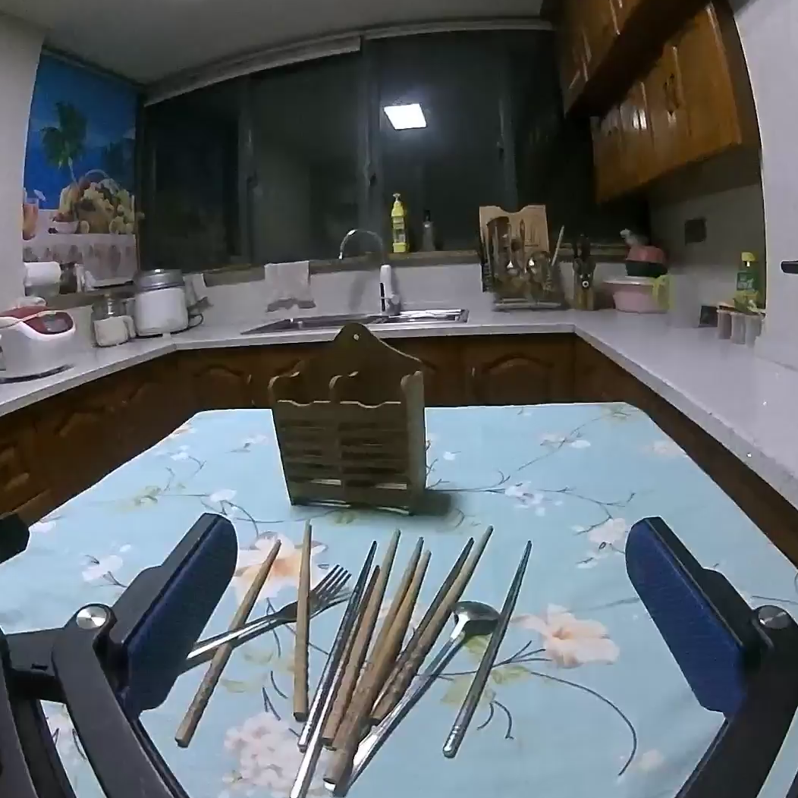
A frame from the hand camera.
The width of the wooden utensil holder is 16 cm.
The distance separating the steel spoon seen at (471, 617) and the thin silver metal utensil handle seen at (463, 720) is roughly 9 cm.
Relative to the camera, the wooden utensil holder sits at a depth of 44 cm.
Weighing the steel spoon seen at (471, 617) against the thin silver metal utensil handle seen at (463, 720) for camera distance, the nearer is the thin silver metal utensil handle.
